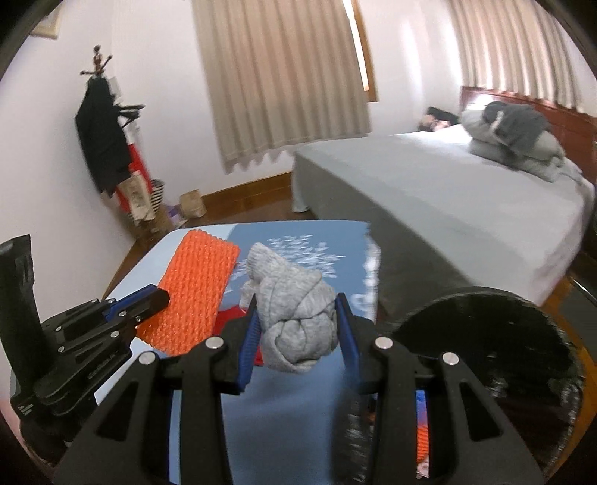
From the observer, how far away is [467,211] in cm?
53.4

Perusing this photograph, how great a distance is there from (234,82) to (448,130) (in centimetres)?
209.9

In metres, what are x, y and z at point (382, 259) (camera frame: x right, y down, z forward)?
(0.295, 0.051, 0.782)

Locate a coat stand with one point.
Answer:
(97,63)

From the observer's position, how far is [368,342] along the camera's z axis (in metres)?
0.080

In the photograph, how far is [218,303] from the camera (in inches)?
7.52

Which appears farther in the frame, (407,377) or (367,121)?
(367,121)

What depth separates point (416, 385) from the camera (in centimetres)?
6.3

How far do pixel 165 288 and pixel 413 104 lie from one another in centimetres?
303.0

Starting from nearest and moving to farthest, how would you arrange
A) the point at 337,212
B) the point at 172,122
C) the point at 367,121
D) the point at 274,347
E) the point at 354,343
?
1. the point at 354,343
2. the point at 274,347
3. the point at 337,212
4. the point at 172,122
5. the point at 367,121

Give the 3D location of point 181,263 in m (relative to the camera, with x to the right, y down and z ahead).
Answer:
(-0.115, 0.018, 0.201)

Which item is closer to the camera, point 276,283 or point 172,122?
point 276,283

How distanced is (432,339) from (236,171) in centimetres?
219.8

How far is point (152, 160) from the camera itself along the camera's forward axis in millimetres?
1786

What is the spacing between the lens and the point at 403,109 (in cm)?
216.7

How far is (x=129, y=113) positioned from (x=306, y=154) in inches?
49.89

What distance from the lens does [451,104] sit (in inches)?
75.47

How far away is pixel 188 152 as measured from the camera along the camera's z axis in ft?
6.146
